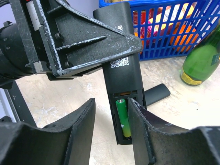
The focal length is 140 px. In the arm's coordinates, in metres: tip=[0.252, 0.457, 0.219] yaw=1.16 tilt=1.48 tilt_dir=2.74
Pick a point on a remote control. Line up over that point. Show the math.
Remote control: pixel (122, 69)
Where the gripper would land: (111, 100)
Offset right in the picture ≈ 0.014 m
Offset up in the picture ≈ 0.020 m
Picture right, in the arm's axes = (cos(yaw), sin(yaw)) = (cos(1.16), sin(1.16)) = (0.399, 0.917)
Picture up, in the arm's axes = (-sin(yaw), cos(yaw)) = (-0.917, 0.399)
Move = offset right × picture right + offset up × picture up = 0.014 × (0.399, 0.917) + 0.020 × (-0.917, 0.399) = (-0.013, 0.021) m
Target = tip + move = (0.252, 0.457) + (-0.013, 0.021) = (0.239, 0.478) m
Distance to move = √((-0.013)² + 0.021²) = 0.025 m
Lined up to begin with (within 0.02 m)? 0.025 ≥ 0.02, so no
